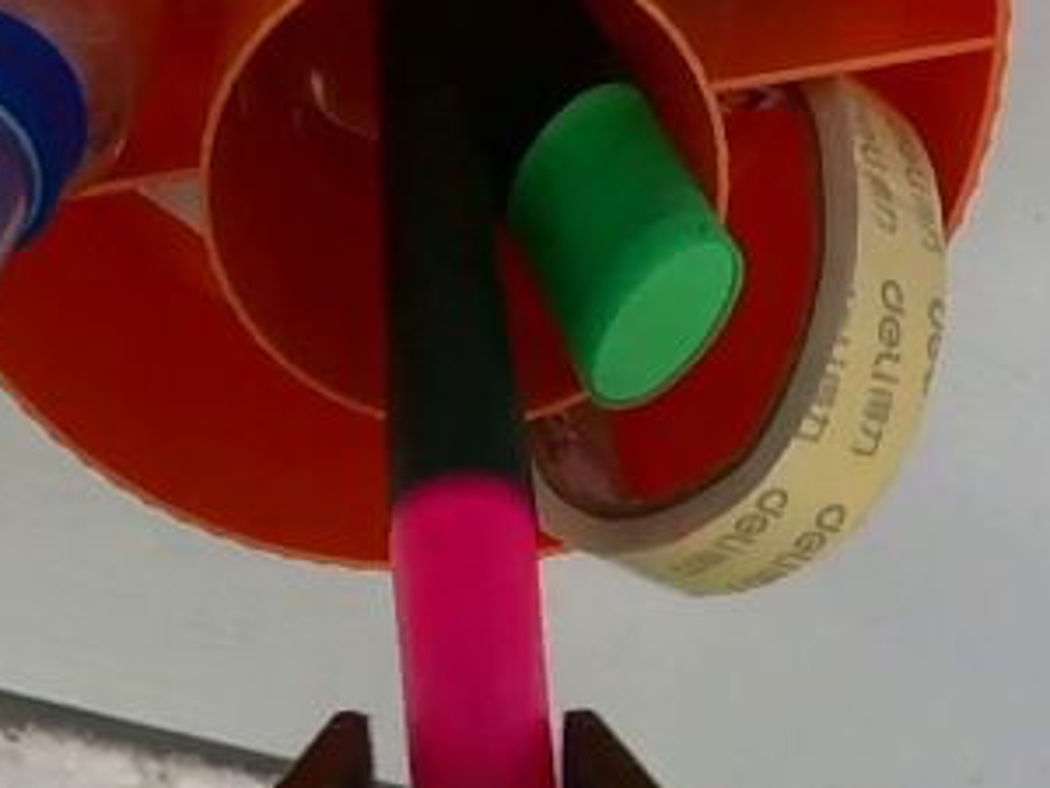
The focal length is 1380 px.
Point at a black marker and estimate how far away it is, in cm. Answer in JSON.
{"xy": [474, 649], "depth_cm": 13.5}
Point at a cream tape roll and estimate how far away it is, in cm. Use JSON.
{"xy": [876, 330], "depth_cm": 17.2}
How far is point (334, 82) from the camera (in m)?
0.21
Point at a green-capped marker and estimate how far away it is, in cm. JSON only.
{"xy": [621, 239], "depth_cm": 16.3}
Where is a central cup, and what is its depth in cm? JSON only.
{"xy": [295, 187], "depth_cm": 19.3}
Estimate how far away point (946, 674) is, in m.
0.39
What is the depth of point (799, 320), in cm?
17.5
